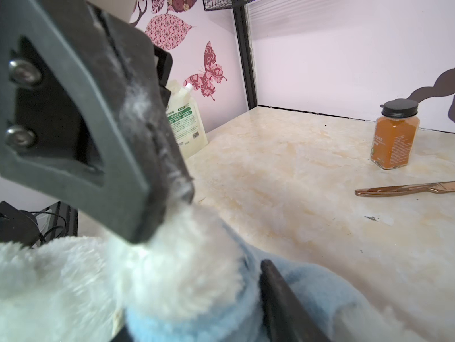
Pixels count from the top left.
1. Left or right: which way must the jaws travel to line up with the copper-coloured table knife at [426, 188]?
right
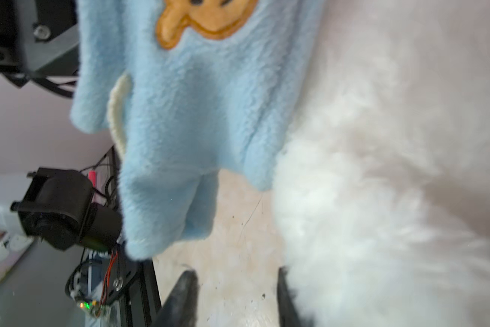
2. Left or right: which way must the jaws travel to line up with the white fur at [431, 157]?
right
